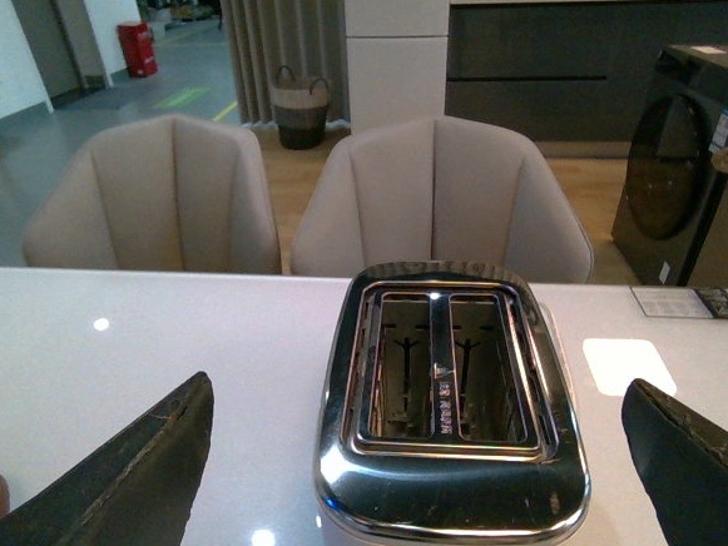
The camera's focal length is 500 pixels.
Prompt: So how far away from us is the spot at pixel (19, 368) in this picture, in cm?
Response: Seen from the camera, the spot at pixel (19, 368) lies at a depth of 62.3cm.

Prompt: Find the difference in distance from the camera, the spot at pixel (166, 268) versus the spot at pixel (513, 288). Give it in cm.
Response: The distance from the camera to the spot at pixel (166, 268) exceeds that to the spot at pixel (513, 288) by 61.5cm.

Prompt: Is the spot at pixel (327, 482) nearer the camera than the spot at pixel (662, 407), or is it the reverse?
Response: Of the spot at pixel (327, 482) and the spot at pixel (662, 407), the lower depth value goes to the spot at pixel (662, 407).

Prompt: I'd like to know which is nearer the camera: the spot at pixel (490, 172) or the spot at pixel (366, 402).
Response: Between the spot at pixel (366, 402) and the spot at pixel (490, 172), the nearer to the camera turns out to be the spot at pixel (366, 402).

Prompt: Length of the straight line joining the spot at pixel (662, 407) and the spot at pixel (327, 482), in cm?
Response: The real-world distance between the spot at pixel (662, 407) and the spot at pixel (327, 482) is approximately 20.6cm.

Prompt: Report the point-to-point distance between the spot at pixel (166, 268) and the spot at pixel (366, 402). Give it in cm.
Response: The 3D distance between the spot at pixel (166, 268) and the spot at pixel (366, 402) comes to 81.6cm.

